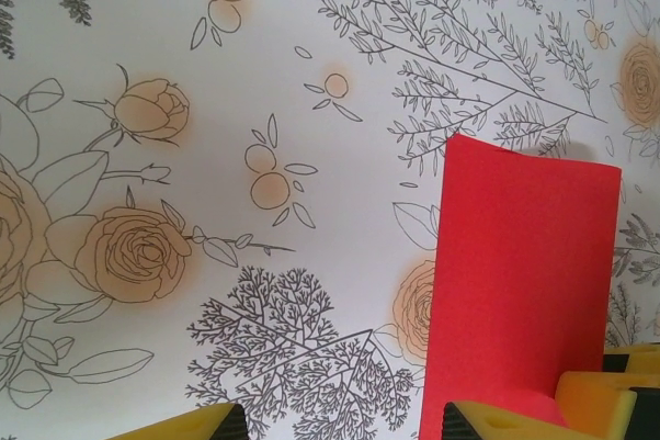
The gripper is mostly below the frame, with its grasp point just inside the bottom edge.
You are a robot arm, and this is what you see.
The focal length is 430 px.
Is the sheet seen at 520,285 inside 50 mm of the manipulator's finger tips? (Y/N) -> N
